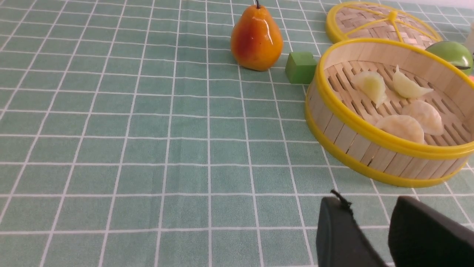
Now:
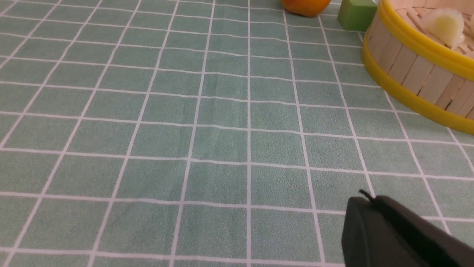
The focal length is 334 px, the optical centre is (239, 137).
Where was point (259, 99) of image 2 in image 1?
[217, 162]
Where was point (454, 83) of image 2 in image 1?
[372, 148]
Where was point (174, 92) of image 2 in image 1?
[143, 161]
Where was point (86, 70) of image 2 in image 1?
[63, 144]
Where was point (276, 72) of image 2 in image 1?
[232, 133]
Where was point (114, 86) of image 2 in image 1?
[90, 159]
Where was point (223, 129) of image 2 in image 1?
[188, 196]
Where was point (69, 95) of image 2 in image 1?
[50, 172]
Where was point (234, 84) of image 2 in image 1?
[196, 149]
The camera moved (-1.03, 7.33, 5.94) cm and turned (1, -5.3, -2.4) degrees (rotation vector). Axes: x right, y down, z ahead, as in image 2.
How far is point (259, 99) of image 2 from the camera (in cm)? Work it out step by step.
Same point in image 1: (217, 162)
Lens distortion: small
With the camera's turn undone = (217, 162) rotated by (-1, 5.3, 2.4) degrees = (247, 168)
Shift in y = 168 - 99 = 69 px
Pixels from centre = 168 - 137 = 31 px
Depth = (focal length * move down - pixels from centre * move ahead) / shift = (334 * 7.33 - 31 * 5.94) / 69 = (2448.22 - 184.14) / 69 = 2264.08 / 69 = 32.8 cm
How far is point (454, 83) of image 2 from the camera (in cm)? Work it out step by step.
Same point in image 1: (372, 148)
Lens distortion: small
With the camera's turn undone = (372, 148) rotated by (-1, 5.3, 2.4) degrees = (409, 161)
Shift in y = 161 - 83 = 78 px
Pixels from centre = 161 - 137 = 24 px
Depth = (focal length * move down - pixels from centre * move ahead) / shift = (334 * 7.33 - 24 * 5.94) / 78 = (2448.22 - 142.56) / 78 = 2305.66 / 78 = 29.6 cm
